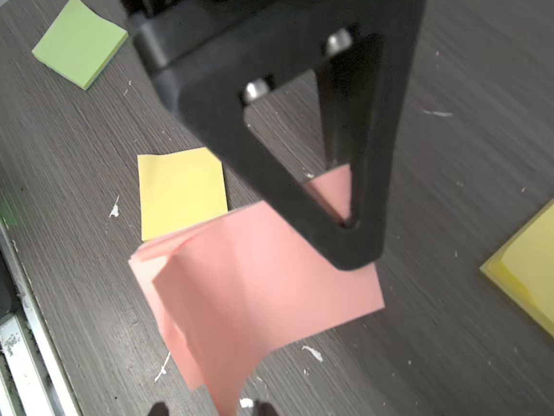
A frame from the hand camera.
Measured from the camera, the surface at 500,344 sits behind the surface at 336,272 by 13.2 centimetres.
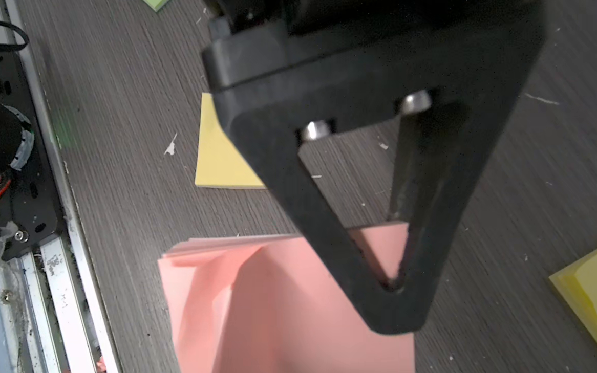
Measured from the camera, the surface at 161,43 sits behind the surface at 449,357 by 9.0 centimetres.
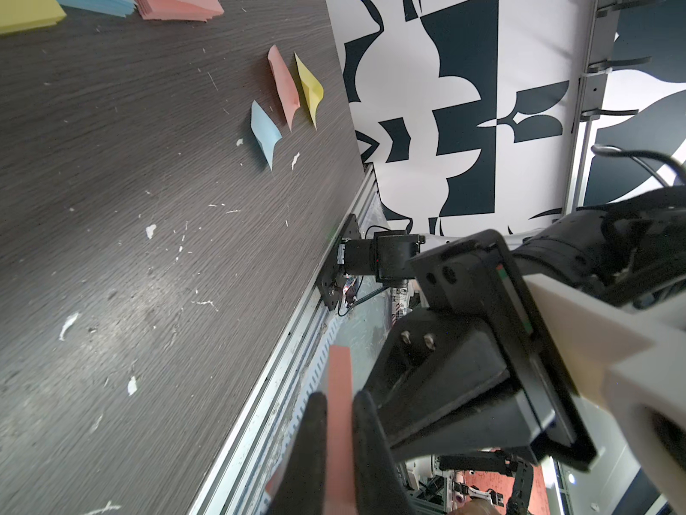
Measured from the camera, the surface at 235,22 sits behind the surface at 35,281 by 14.4 centimetres.
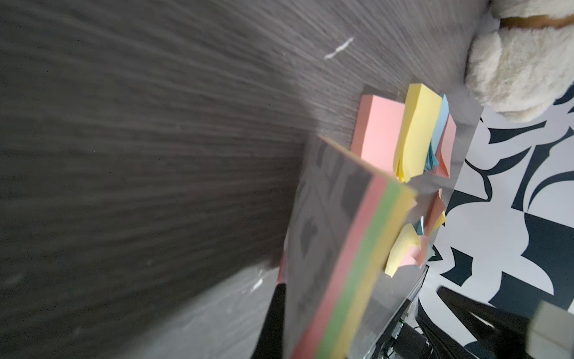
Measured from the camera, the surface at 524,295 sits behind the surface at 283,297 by 47.9 centimetres.
